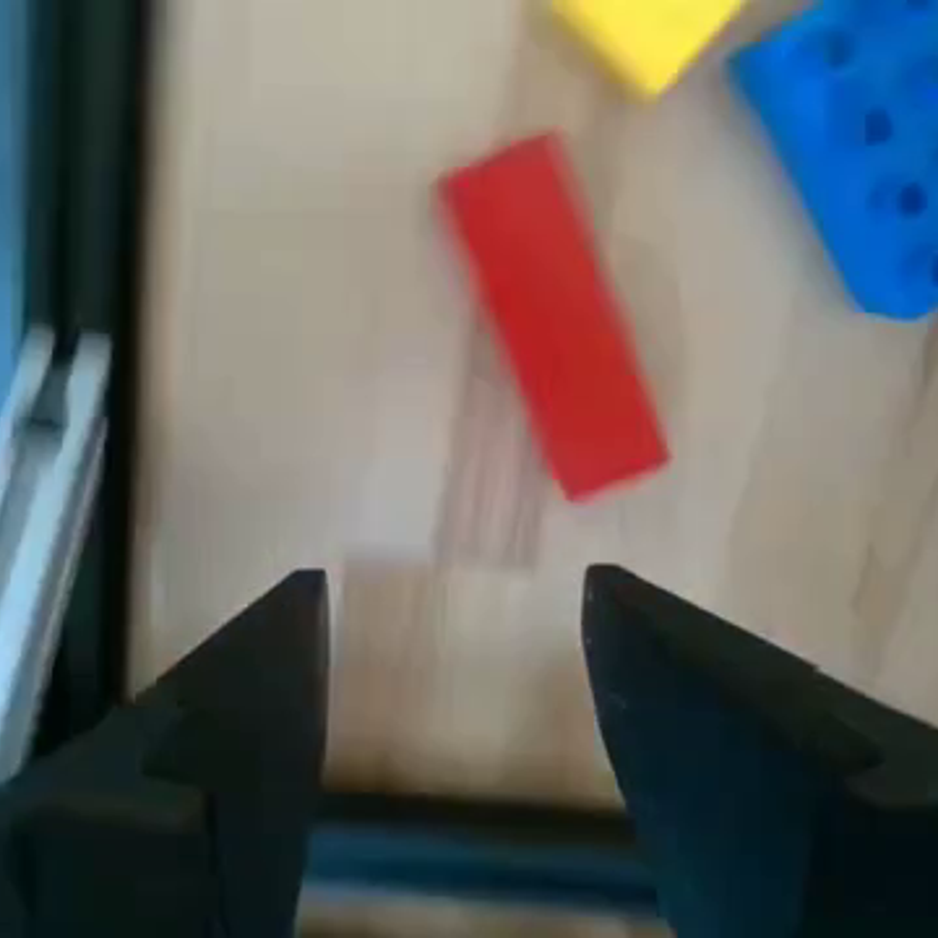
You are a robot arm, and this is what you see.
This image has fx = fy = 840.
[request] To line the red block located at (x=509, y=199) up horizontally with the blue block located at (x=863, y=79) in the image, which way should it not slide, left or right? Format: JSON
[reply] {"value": "left"}
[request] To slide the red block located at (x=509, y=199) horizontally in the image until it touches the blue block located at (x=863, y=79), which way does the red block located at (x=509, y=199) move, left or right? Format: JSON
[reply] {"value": "right"}
